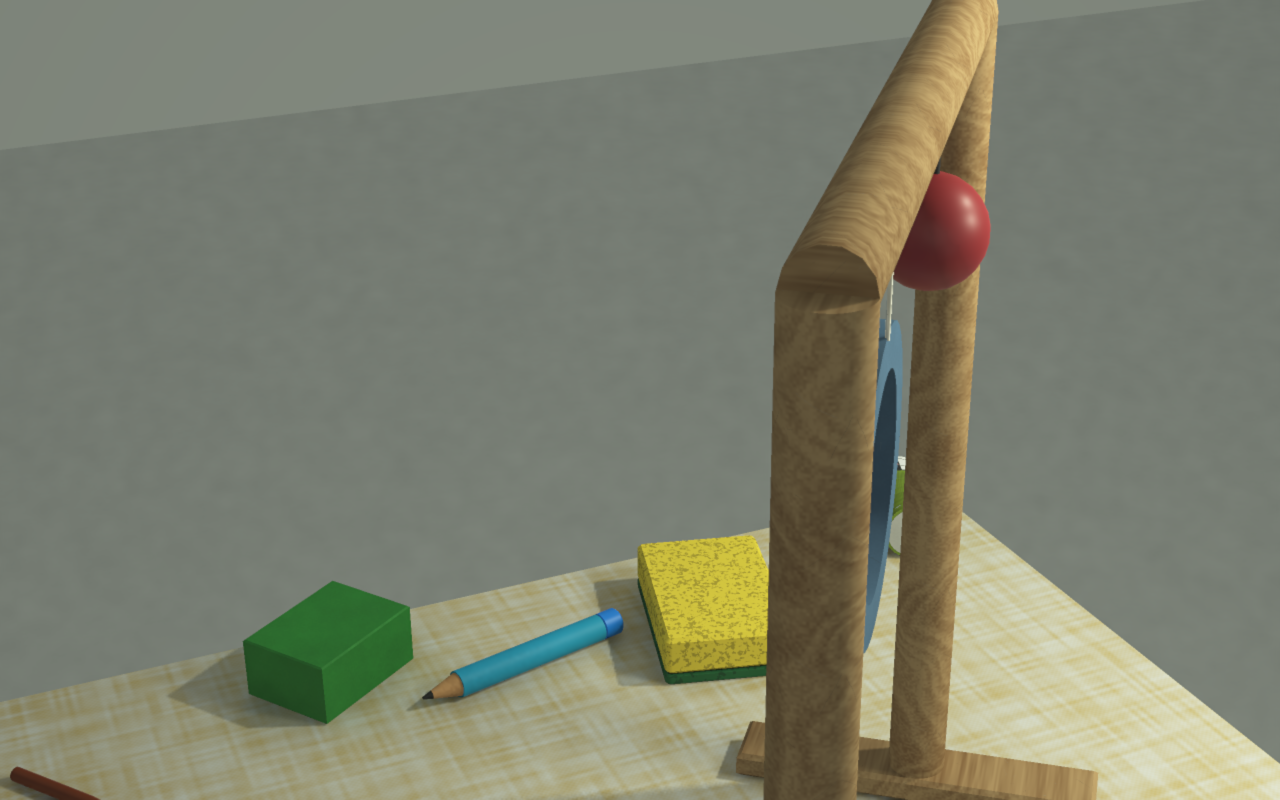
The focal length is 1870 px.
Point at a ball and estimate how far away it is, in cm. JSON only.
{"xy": [944, 236], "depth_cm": 64.6}
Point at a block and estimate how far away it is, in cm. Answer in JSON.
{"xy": [328, 651], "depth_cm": 89.7}
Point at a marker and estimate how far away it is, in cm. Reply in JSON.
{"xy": [528, 655], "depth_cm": 93.1}
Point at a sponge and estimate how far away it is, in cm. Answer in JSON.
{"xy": [706, 607], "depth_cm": 94.2}
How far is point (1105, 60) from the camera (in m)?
5.635
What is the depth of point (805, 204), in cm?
446.2
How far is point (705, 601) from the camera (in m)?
0.947
